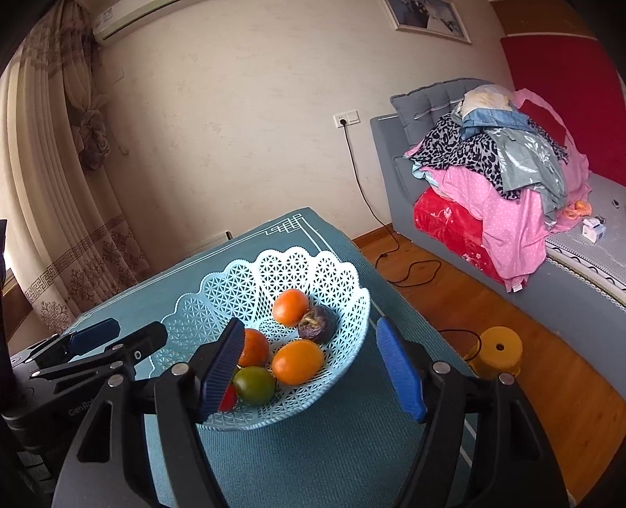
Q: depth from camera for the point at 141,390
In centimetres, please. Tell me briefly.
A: The camera sees the point at 141,390 at a depth of 6.3 centimetres.
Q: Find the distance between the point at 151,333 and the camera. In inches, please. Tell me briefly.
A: The camera sees the point at 151,333 at a depth of 5.0 inches.
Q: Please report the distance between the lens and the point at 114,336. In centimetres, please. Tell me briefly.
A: The depth of the point at 114,336 is 15.8 centimetres.
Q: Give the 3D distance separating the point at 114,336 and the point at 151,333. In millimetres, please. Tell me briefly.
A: The estimated distance from the point at 151,333 to the point at 114,336 is 84 millimetres.
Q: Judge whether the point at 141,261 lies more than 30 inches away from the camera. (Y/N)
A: Y
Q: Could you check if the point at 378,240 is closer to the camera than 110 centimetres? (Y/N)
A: N
